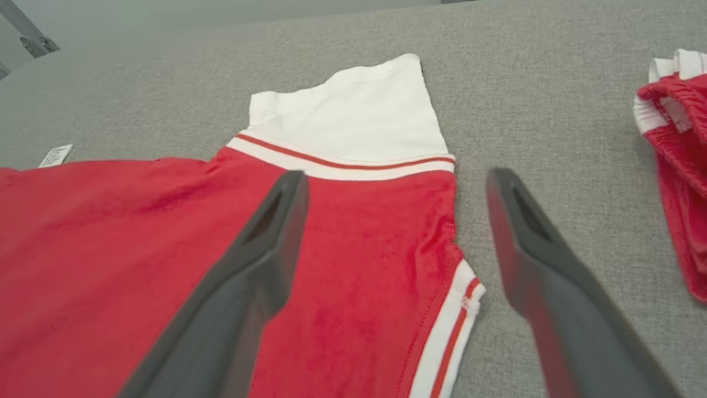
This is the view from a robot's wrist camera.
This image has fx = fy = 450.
Q1. I need to know which is nearer the camera, point 631,113 or point 1,72.
(a) point 1,72 (b) point 631,113
A1. b

Q2. camera to point 673,257 distance pls
(a) 19.0 cm (b) 34.2 cm
A2. a

Q3. Along the camera's depth axis, how much farther is point 1,266 than point 691,317?
(a) 15.9 cm (b) 8.5 cm (c) 4.5 cm (d) 2.4 cm
A3. a

